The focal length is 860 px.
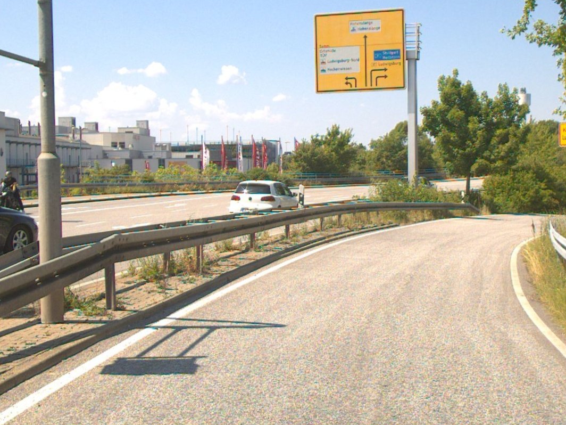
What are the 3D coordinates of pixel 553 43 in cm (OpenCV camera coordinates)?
(424, -251, 1327)

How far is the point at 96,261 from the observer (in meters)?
8.98

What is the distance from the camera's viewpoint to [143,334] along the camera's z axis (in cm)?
863

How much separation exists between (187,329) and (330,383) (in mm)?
2588

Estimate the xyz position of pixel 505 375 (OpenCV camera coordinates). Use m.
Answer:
(1.85, 1.29, 7.15)

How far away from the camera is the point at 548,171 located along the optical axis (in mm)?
59349

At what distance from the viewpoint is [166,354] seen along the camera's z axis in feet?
25.3

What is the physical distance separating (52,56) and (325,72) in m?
31.8

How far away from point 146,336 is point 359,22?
32.5 metres

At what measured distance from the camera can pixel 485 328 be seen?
9516 millimetres

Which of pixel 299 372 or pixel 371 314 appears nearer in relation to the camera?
pixel 299 372

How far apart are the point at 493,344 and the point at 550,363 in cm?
95

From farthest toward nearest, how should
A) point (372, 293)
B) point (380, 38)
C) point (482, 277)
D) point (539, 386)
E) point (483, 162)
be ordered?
point (483, 162)
point (380, 38)
point (482, 277)
point (372, 293)
point (539, 386)

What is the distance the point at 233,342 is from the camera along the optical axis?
8.56 meters

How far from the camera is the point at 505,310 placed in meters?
11.1

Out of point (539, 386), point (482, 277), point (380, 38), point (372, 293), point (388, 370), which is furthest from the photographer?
point (380, 38)

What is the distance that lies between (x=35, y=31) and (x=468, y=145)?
40476 millimetres

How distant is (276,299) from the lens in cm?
1146

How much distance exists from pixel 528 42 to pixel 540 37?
8.4 inches

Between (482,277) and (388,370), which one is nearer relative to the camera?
(388,370)

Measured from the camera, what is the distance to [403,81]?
127 feet

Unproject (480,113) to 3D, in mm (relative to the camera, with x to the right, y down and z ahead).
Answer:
(11385, -5420, 49016)

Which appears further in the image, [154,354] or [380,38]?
[380,38]
